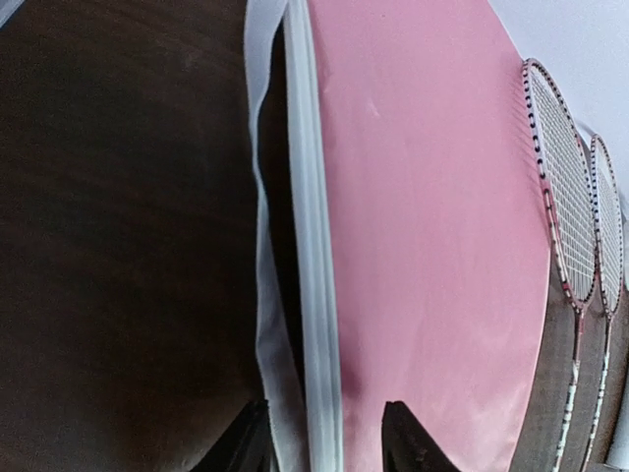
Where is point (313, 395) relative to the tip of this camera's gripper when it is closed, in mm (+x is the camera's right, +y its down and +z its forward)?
(-4, -3, 9)

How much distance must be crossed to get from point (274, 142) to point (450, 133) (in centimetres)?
10.2

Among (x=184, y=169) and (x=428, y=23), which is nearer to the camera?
(x=184, y=169)

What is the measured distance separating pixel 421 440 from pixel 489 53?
26.2 cm

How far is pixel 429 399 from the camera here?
0.14m

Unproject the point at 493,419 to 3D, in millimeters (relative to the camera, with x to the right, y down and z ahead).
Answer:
(104, 106, 165)

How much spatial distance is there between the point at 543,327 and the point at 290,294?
0.21m

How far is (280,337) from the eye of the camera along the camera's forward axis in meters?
0.11

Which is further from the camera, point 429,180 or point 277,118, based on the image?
point 429,180

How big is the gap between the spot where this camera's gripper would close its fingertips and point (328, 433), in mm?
13

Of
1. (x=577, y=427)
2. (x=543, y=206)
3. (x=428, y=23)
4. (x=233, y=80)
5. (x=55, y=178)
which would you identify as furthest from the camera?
(x=577, y=427)

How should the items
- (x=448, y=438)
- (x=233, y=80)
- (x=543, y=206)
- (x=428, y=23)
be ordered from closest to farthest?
(x=233, y=80)
(x=448, y=438)
(x=428, y=23)
(x=543, y=206)

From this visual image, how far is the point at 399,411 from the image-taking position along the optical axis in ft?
0.27

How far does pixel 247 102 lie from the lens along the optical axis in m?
0.12

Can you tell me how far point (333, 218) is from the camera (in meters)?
0.12

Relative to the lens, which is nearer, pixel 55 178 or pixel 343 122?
pixel 55 178

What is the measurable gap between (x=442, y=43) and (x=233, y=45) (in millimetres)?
138

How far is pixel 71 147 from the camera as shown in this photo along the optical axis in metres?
0.09

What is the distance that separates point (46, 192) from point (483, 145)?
216 millimetres

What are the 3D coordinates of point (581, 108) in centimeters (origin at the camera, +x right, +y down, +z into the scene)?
(33.6, -17.9, 31.4)

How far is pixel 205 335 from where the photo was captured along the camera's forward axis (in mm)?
102

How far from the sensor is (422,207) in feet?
0.49

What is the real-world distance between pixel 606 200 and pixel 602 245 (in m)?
0.09

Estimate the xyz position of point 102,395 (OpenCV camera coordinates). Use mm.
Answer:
(-71, 48, 83)

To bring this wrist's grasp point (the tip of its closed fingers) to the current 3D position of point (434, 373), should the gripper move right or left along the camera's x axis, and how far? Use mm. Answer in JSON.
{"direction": "right", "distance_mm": 52}

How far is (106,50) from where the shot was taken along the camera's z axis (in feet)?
0.30

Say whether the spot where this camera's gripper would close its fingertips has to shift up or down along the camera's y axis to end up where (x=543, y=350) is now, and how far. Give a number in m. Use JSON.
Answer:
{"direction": "down", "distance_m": 0.027}
